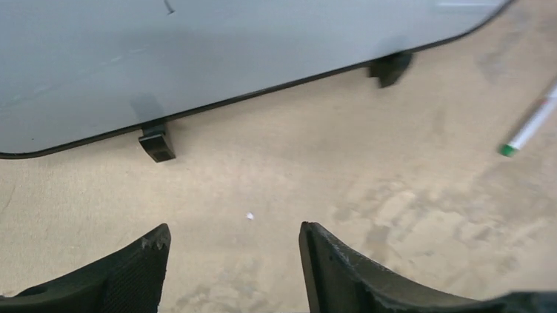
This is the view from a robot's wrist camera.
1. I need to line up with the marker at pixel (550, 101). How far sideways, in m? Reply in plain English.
The TCP must translate sideways to align with the marker at pixel (550, 101), by 0.269 m to the right.
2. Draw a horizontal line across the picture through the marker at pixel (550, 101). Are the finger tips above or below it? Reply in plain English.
In the picture, the finger tips are below the marker at pixel (550, 101).
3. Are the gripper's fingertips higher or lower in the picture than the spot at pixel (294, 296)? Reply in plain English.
The gripper's fingertips are higher in the picture.
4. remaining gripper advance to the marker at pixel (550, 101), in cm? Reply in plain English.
The approach depth from the fingertips to the marker at pixel (550, 101) is about 15.7 cm.
